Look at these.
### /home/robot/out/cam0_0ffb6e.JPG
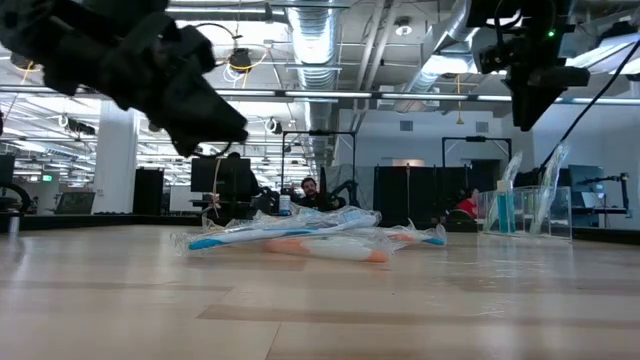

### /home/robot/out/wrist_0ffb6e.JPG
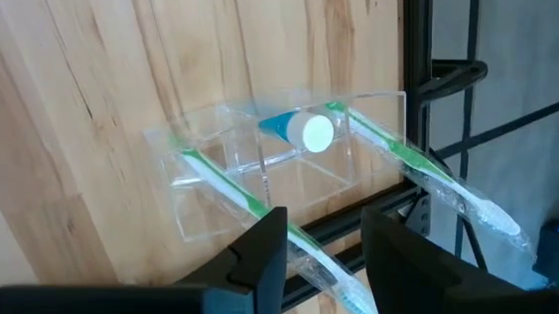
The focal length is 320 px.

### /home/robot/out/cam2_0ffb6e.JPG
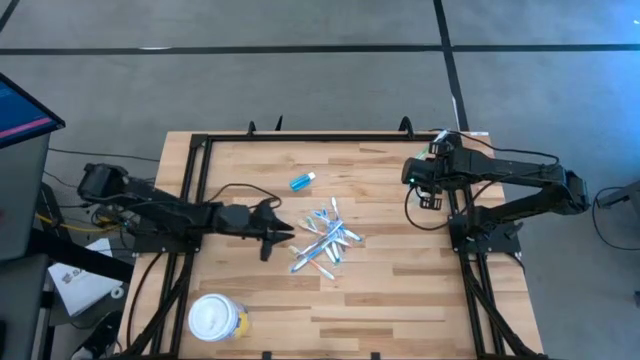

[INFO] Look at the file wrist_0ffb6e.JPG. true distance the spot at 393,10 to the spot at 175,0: 8.2 inches
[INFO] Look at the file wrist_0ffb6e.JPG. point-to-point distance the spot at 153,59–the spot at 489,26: 78.3 inches
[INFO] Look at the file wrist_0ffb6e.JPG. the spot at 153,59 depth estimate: 9.0 inches
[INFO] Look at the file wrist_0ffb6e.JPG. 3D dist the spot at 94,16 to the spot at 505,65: 86.8 inches
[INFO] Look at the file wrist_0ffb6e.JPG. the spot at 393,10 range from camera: 12.4 inches
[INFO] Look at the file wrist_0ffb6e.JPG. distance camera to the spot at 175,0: 9.0 inches
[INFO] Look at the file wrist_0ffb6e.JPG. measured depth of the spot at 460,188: 9.0 inches
